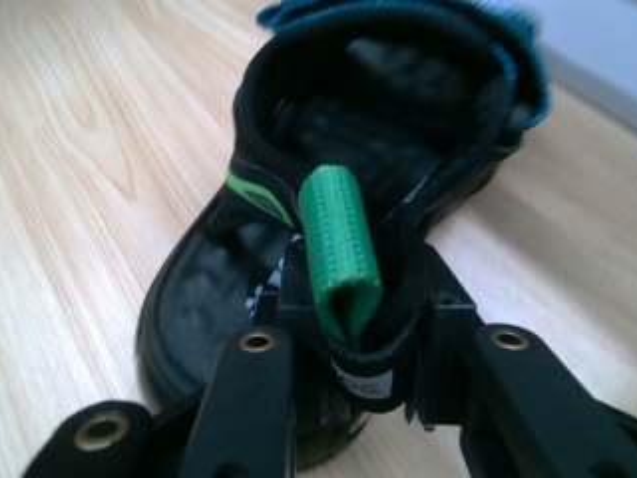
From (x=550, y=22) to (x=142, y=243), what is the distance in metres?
0.208

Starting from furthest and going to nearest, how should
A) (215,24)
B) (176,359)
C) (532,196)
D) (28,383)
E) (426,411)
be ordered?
(215,24), (532,196), (28,383), (176,359), (426,411)

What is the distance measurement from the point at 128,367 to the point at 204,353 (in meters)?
0.047

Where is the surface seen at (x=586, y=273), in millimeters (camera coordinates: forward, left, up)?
(150, -94, -12)

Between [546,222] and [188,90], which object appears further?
[188,90]

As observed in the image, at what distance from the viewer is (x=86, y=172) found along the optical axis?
0.188m

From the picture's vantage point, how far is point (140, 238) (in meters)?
0.170

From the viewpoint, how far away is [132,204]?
17.8 cm

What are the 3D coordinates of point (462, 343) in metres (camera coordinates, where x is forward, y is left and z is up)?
(0.074, -0.025, -0.018)

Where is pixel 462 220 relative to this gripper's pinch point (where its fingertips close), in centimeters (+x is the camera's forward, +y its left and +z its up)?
(5.1, -4.6, 1.4)

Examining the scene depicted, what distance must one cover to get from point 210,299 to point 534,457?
0.098 metres

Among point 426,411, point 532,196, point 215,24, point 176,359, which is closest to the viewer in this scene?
point 426,411

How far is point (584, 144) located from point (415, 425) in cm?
13.3

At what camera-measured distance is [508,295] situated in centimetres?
14.9

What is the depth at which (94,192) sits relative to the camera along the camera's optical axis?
0.182 m

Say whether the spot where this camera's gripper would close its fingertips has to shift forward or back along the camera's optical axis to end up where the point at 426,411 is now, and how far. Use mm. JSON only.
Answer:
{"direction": "back", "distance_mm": 36}

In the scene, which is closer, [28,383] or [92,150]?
[28,383]

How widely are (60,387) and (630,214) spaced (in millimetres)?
212

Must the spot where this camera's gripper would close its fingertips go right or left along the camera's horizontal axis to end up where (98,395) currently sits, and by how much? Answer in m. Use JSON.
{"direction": "left", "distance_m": 0.082}

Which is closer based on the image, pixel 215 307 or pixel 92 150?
pixel 215 307

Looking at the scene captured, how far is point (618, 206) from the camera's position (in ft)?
0.532

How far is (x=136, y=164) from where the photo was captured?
0.188 m

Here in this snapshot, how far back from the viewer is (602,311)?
144 mm

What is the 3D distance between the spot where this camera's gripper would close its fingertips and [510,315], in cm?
6.8

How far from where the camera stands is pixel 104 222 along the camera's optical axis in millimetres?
175

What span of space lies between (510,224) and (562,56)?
0.085m

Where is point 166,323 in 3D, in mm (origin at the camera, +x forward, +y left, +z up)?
(128, 45, -25)
